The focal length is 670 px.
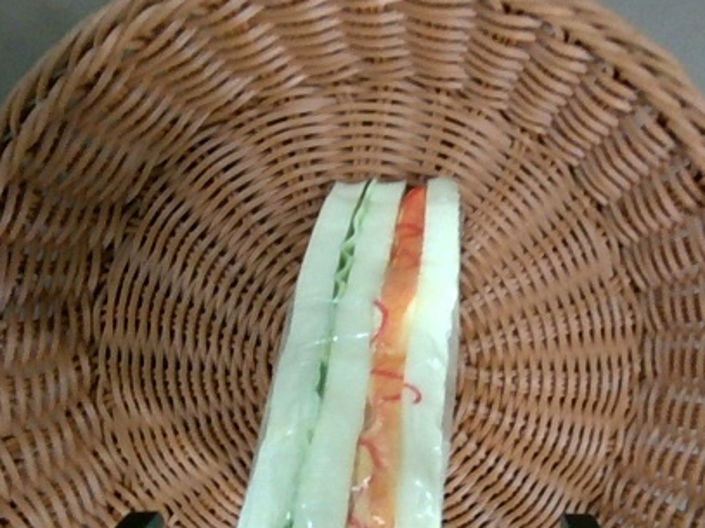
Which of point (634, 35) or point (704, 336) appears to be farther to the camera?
point (704, 336)

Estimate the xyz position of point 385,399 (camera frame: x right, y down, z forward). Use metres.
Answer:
(0.009, 0.037, 0.181)

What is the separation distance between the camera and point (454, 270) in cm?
21.3

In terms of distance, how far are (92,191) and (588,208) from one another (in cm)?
18.5

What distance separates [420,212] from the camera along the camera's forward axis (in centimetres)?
22.7

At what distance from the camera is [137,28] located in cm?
22.1

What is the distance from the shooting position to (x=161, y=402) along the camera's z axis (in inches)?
10.72

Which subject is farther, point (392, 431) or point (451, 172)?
point (451, 172)

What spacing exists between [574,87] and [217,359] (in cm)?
16.7

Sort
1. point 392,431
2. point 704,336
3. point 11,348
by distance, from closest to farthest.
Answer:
point 392,431
point 704,336
point 11,348

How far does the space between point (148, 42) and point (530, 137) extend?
0.138 meters

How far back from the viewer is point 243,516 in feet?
0.555

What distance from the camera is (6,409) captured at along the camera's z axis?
0.815 ft

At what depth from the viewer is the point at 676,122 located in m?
0.207

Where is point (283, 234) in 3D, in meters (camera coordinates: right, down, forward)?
(-0.026, -0.011, 0.263)

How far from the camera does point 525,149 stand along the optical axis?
0.837 feet

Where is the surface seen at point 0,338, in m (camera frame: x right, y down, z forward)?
(-0.124, 0.027, 0.248)

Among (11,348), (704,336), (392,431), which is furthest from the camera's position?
(11,348)

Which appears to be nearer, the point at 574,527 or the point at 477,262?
the point at 574,527

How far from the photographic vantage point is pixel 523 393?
0.839ft

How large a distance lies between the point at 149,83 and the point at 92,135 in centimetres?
2.7

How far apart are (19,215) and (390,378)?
0.466ft

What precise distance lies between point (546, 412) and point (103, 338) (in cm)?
17.6
